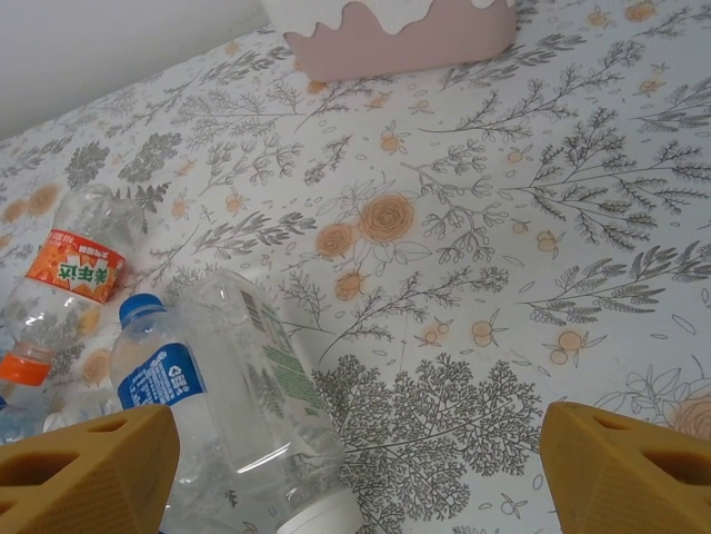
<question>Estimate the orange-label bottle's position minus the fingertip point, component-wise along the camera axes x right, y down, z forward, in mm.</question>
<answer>-213, -36, 233</answer>
